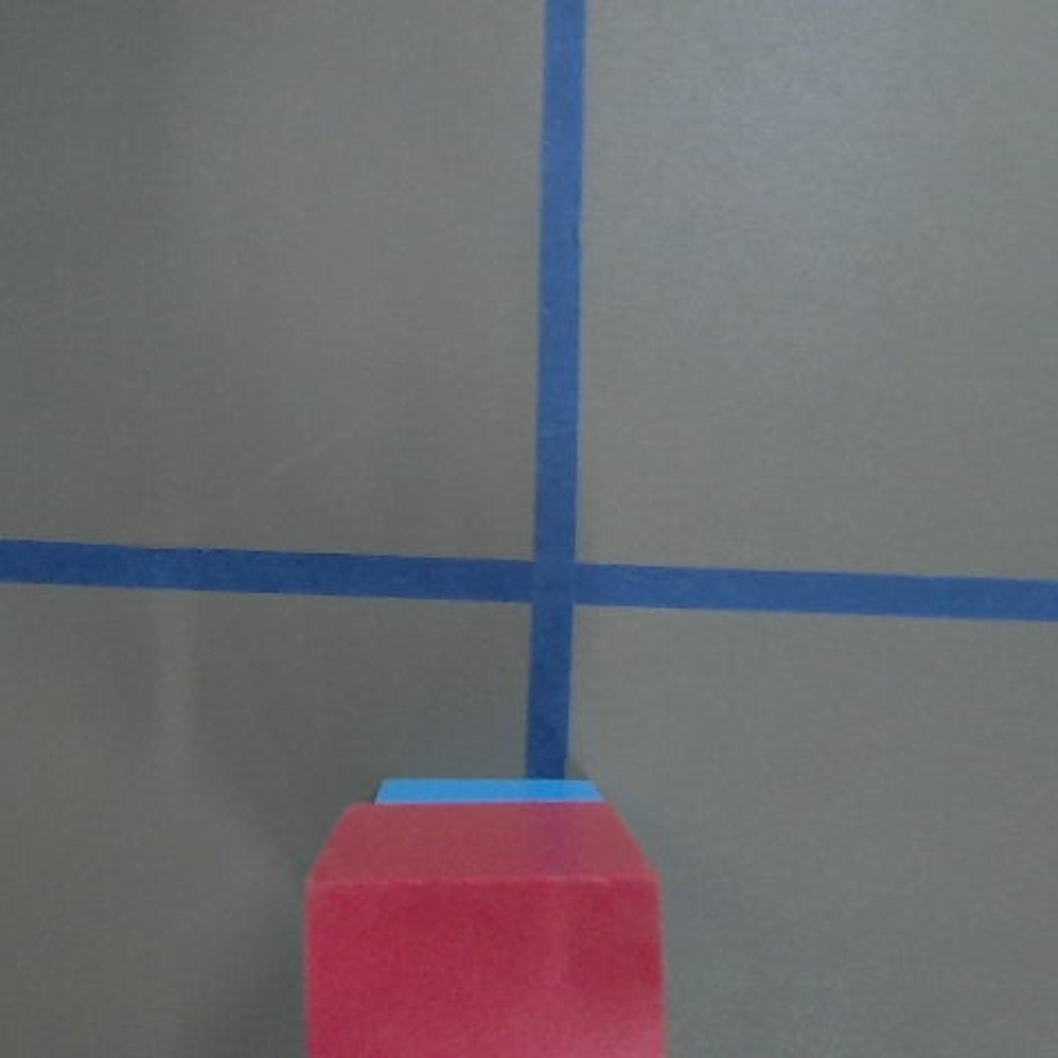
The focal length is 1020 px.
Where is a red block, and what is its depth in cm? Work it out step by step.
Location: (481, 931)
Opposite edges: (307, 930), (657, 930)
Size in pixels = 657 - 307 = 350 px
Actual size ≈ 5.0 cm
Depth = focal length · actual size / size in pixels = 1020 · 5.0 / 350 = 14.6 cm
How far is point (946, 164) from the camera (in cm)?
25.2
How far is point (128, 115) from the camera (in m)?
0.245
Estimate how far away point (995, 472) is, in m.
0.250
